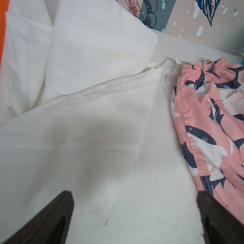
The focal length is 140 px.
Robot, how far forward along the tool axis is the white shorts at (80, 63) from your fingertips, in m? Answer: 0.172 m.
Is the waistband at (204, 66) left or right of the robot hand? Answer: Right.
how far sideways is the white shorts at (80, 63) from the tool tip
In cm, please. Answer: Left: 9.0 cm.
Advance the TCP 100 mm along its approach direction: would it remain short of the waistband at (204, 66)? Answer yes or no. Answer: Yes.
